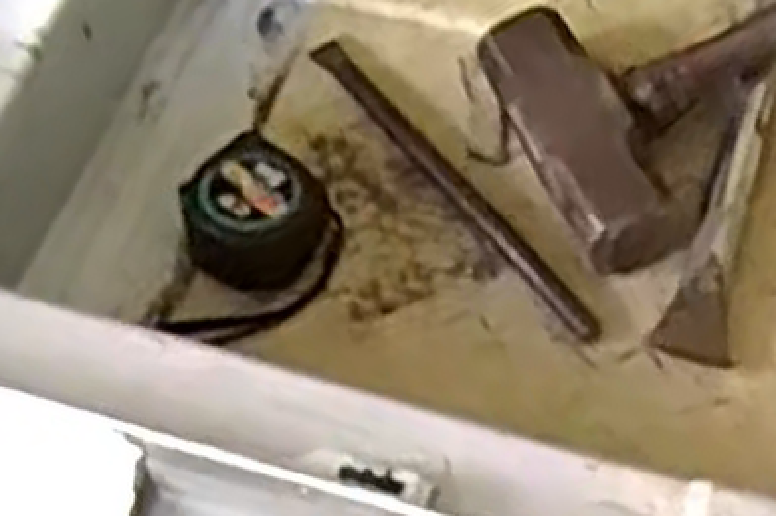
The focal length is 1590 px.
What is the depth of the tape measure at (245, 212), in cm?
75.4
